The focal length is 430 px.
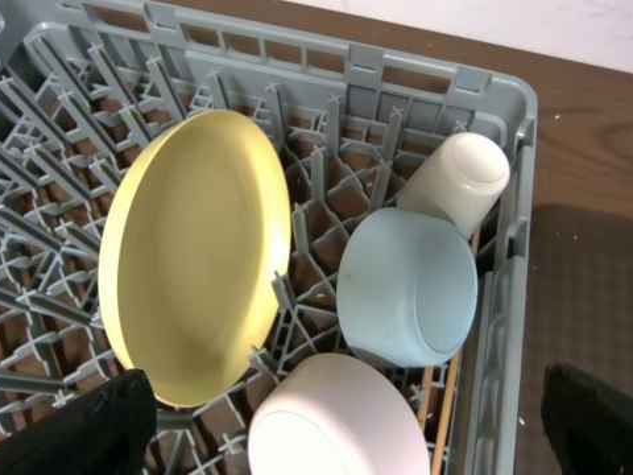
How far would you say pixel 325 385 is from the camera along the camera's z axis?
0.253m

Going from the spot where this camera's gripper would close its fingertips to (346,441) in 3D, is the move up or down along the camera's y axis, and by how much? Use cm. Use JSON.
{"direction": "down", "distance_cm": 7.5}

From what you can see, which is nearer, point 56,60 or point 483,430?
point 483,430

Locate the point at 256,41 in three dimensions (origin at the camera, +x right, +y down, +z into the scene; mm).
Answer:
(-57, -188, 415)

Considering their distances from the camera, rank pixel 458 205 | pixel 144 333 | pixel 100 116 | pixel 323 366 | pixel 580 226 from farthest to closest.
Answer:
pixel 100 116
pixel 580 226
pixel 458 205
pixel 323 366
pixel 144 333

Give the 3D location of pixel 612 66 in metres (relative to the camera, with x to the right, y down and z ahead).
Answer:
(0.351, -0.203, 0.483)

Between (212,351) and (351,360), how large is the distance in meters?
0.100

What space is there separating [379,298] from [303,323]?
0.390 feet

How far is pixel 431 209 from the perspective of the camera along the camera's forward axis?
0.340 meters

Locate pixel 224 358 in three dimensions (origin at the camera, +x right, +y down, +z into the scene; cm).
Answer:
(-6.6, 8.7, 31.3)

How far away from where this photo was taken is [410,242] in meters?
0.270

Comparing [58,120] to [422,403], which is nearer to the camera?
[422,403]

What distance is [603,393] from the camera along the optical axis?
0.073 m

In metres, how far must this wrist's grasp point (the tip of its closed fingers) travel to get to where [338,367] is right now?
0.178

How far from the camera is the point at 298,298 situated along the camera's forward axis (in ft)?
1.207

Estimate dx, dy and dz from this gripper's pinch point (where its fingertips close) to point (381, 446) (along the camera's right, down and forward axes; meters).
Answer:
(0.030, 0.080, 0.134)

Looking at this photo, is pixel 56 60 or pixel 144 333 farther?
pixel 56 60

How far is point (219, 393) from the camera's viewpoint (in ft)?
0.948

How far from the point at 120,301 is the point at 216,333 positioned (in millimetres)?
115

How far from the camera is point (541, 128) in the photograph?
455mm

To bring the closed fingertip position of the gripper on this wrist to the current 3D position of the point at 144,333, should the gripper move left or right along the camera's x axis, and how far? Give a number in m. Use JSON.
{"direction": "left", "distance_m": 0.096}

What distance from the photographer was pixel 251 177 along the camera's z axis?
331mm

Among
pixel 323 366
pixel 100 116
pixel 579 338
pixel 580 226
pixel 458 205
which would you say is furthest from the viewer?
pixel 100 116

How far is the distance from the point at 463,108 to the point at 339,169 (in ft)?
0.424

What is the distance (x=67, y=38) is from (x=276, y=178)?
0.946 ft

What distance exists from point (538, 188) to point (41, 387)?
470 mm

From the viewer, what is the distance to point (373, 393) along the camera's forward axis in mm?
248
